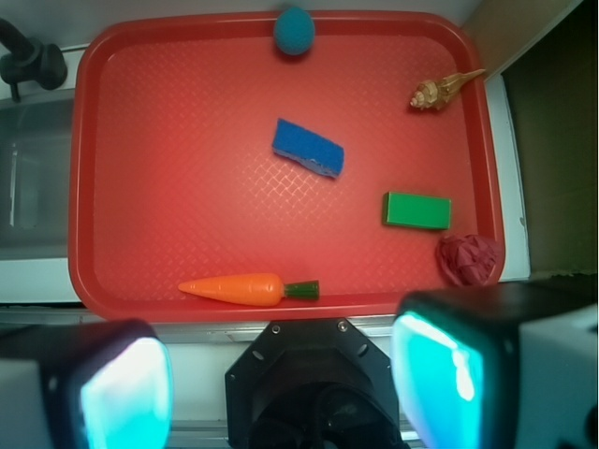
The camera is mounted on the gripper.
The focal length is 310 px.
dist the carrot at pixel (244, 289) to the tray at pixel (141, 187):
134 millimetres
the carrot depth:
260 millimetres
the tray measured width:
247 millimetres
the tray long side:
388 millimetres
